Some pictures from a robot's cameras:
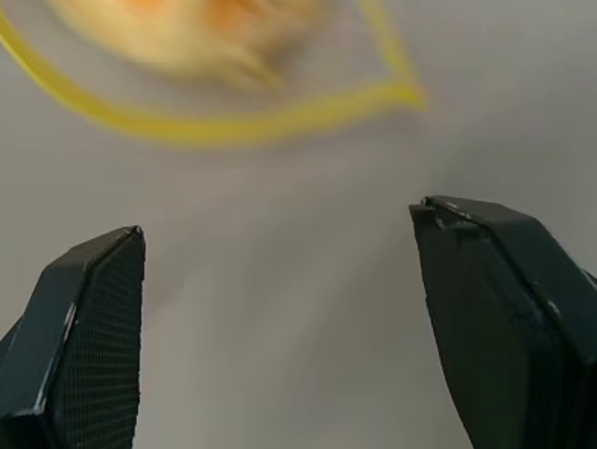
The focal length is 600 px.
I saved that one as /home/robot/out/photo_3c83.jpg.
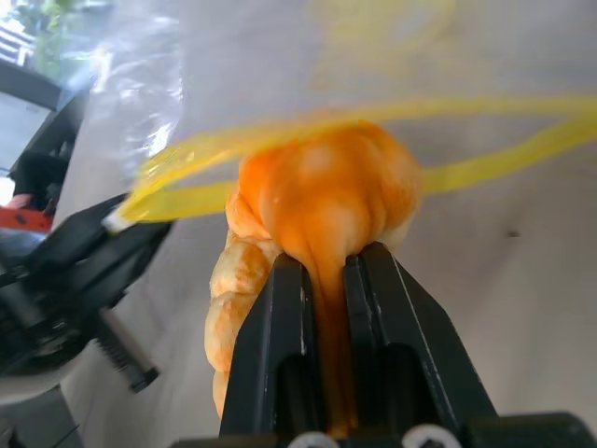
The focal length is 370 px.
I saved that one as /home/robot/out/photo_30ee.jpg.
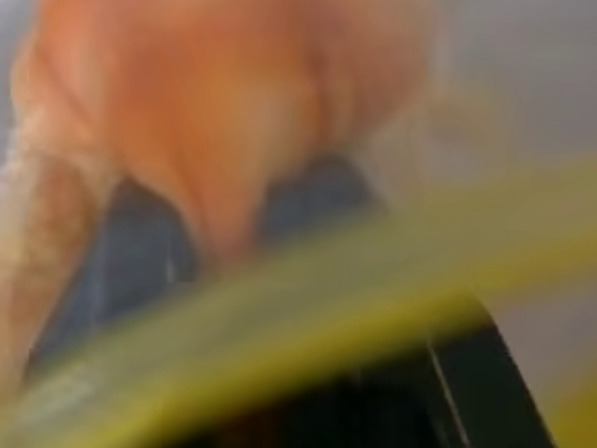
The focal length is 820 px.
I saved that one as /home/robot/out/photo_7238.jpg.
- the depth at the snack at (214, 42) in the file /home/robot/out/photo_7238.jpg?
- 83 millimetres
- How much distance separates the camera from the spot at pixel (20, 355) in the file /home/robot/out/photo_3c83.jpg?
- 63 millimetres
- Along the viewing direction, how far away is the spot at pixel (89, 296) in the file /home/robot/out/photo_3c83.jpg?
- 70 millimetres
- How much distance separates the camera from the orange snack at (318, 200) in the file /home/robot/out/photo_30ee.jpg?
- 76 millimetres
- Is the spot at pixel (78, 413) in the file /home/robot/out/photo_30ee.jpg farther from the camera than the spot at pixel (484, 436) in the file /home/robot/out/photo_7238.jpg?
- yes
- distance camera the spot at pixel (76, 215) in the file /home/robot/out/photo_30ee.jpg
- 144 millimetres
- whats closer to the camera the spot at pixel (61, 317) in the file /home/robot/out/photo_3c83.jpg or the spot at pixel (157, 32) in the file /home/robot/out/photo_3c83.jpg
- the spot at pixel (61, 317) in the file /home/robot/out/photo_3c83.jpg
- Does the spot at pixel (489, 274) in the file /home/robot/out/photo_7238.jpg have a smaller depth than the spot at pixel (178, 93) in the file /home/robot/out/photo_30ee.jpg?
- yes
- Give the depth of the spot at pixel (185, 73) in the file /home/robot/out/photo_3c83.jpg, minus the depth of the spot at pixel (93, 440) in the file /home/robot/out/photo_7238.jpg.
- 126 millimetres
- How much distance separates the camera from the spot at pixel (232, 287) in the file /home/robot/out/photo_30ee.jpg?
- 86 millimetres
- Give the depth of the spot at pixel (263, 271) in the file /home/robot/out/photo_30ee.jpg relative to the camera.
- 85 millimetres
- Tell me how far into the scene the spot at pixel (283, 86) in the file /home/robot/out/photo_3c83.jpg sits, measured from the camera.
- 192 millimetres
